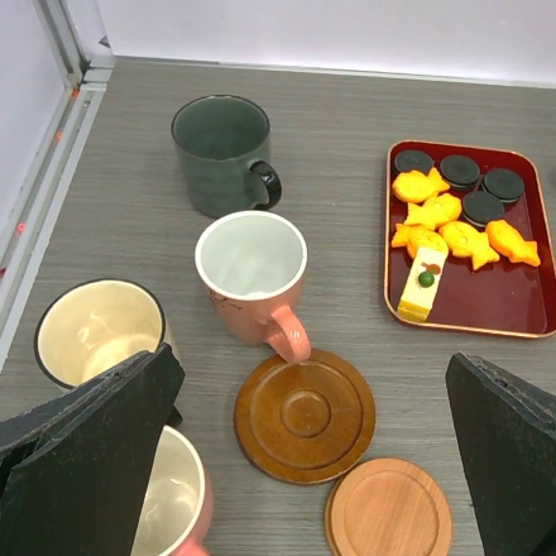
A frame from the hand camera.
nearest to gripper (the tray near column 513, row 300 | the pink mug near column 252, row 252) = pink mug
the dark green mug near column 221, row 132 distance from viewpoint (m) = 0.495
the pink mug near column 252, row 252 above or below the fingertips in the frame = above
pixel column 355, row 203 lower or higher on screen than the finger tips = higher
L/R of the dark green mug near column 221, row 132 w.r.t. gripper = left
